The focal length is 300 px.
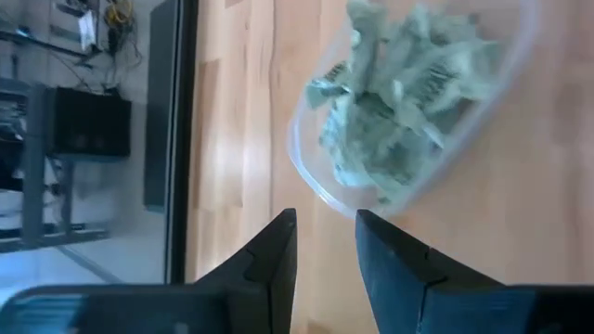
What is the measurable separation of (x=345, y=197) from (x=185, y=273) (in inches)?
10.44

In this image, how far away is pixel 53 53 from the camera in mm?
2848

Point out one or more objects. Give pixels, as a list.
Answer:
- clear tub (468,126)

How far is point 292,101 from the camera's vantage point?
26.7 cm

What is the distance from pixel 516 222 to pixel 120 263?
271.3 cm

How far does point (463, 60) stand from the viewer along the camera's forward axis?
0.149 meters

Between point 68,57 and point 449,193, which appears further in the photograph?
point 68,57

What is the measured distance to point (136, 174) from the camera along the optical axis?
2172mm

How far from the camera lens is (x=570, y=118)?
153mm

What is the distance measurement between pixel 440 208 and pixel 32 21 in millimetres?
4315

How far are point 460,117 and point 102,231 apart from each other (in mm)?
3011

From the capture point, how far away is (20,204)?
6.802 feet

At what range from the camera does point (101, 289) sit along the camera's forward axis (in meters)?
0.035

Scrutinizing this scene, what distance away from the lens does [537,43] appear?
16.2 centimetres

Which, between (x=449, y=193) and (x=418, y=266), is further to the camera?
(x=449, y=193)

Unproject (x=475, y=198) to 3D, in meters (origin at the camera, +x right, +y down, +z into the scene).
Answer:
(0.104, 0.017, 0.177)

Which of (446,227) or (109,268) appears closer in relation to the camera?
(446,227)

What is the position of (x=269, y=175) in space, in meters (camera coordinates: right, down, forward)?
(-0.028, 0.006, 0.281)
